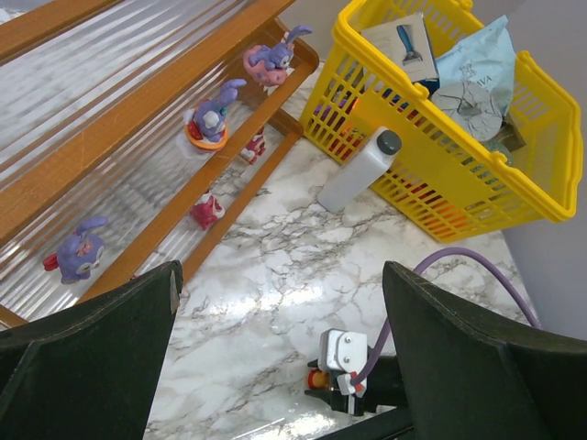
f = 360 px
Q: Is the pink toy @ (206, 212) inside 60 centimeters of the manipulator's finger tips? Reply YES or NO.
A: YES
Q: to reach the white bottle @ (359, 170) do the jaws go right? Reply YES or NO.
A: YES
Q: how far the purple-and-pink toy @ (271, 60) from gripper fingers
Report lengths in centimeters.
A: 38.6 centimeters
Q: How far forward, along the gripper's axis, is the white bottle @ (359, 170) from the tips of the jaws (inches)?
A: 12.7 inches
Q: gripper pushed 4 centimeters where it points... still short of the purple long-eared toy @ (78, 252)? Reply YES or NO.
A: YES
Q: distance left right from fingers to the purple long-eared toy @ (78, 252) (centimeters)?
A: Left: 15.8 centimeters
